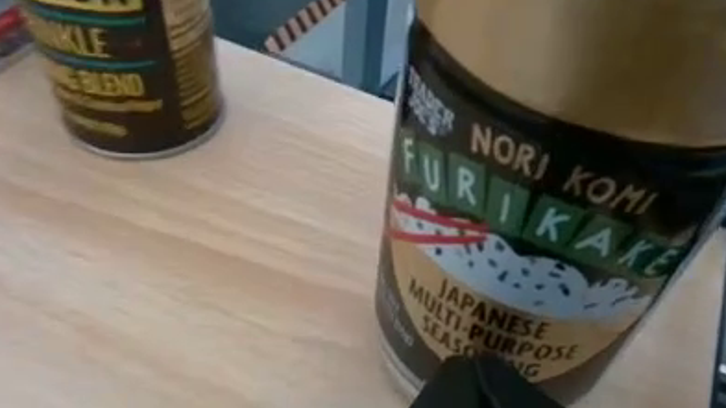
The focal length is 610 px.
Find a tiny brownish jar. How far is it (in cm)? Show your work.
Location: (113, 2)
Endpoints: (45, 58), (213, 36)
Apparent size = √((213 - 45)² + (58 - 36)²) = 169 px
Physical size ≈ 4.3 cm
Depth = focal length × physical size / apparent size = 610 × 4.3 / 169 = 15.5 cm
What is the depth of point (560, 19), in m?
0.066
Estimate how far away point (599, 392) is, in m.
0.152
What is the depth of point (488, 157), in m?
0.084
